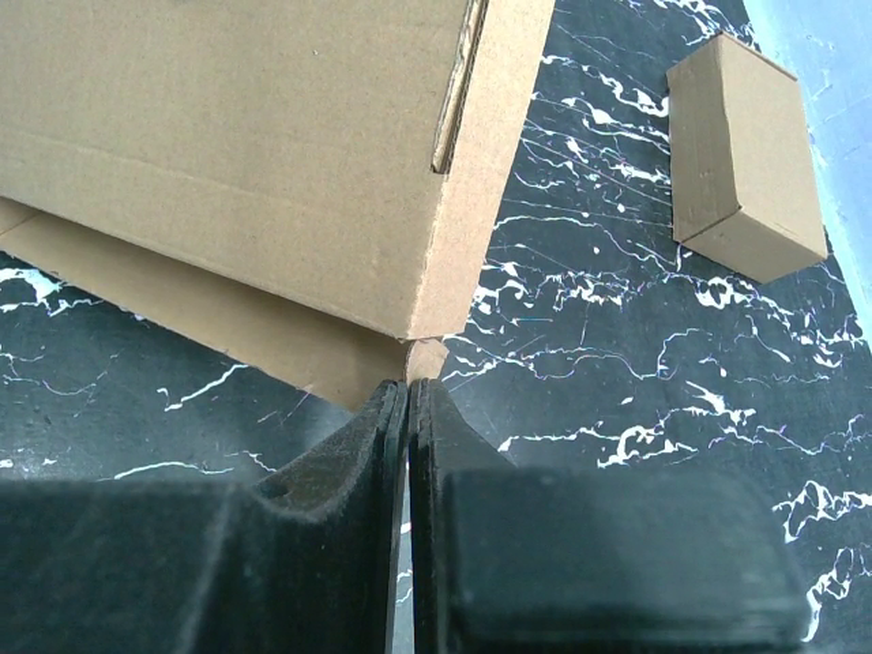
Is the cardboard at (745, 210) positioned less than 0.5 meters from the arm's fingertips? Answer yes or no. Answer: yes
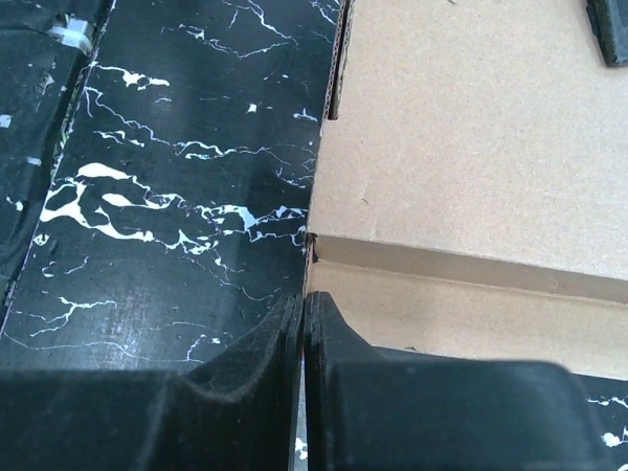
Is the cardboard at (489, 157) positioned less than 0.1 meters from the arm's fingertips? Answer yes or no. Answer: yes
